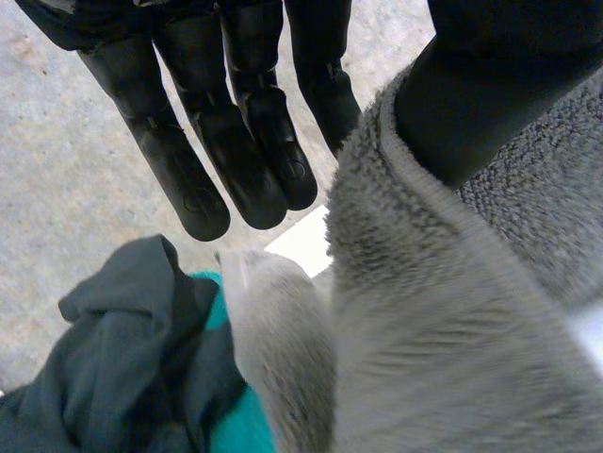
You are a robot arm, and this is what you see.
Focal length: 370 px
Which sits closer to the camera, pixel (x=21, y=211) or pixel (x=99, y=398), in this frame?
pixel (x=99, y=398)
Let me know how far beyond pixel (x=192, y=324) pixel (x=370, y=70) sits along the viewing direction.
39.9 cm
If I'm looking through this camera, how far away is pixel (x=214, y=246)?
59.0 cm
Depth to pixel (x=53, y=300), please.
52.9 cm
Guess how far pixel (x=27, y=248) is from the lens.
50.7 cm
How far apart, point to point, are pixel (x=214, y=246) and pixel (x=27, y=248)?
25.4 cm
